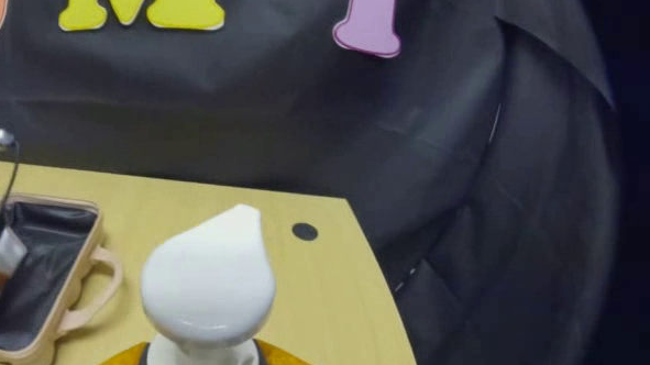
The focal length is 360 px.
> please estimate depth for the white bottle at (208,287)
Report lengths in metres. Number only.
0.078
> Which of the point at (458,208) and the point at (233,121) is at the greater distance from the camera?
point at (458,208)
> If you stretched a string from the white bottle at (208,287) straight to the point at (262,278), how long would it be? Report lengths in metres. Number only.
0.013
> Under 0.3 m from the camera, the point at (26,20)?
no
> Can you tell how far the point at (262,278) is from the camera? Report lengths in metres. Number only.
0.084
> Say how far the point at (233,121) is from the point at (26,20). Report lengths in metres. Number only.
0.505
> What's the as-the-crow-flies distance from the point at (321,133) to the point at (373,162)? Report lengths in metres. Number only.
0.154
